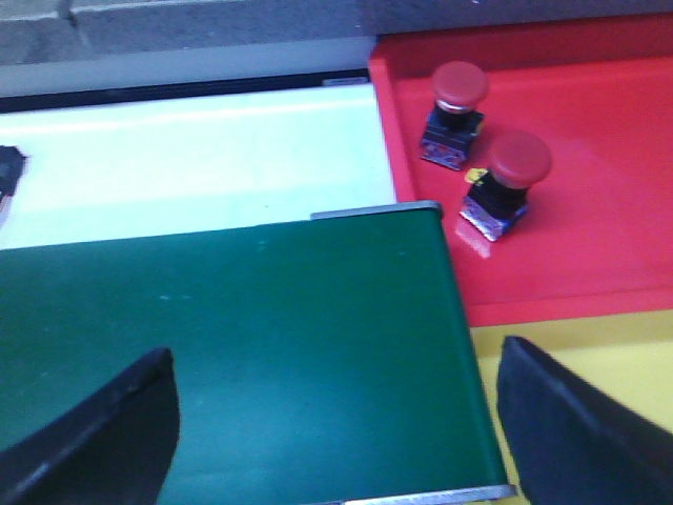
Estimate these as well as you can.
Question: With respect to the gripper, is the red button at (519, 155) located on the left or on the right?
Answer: right

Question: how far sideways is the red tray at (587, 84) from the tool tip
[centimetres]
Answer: 20.8 centimetres right

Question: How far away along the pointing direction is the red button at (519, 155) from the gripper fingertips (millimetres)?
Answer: 213 millimetres

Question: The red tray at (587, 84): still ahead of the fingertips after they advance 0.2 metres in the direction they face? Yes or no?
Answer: yes

